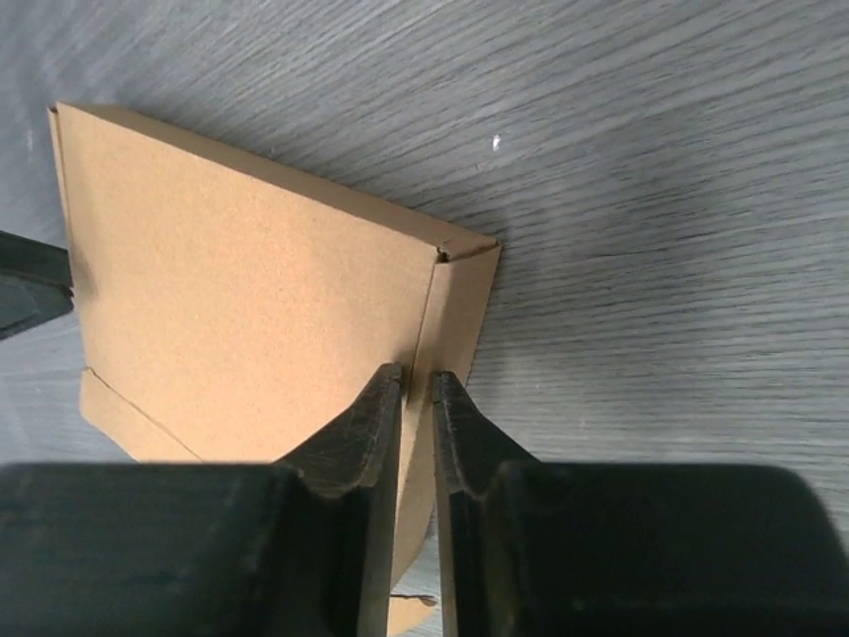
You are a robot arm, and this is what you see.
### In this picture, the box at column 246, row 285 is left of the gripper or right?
left

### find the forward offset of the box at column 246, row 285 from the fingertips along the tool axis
about 1.5 in

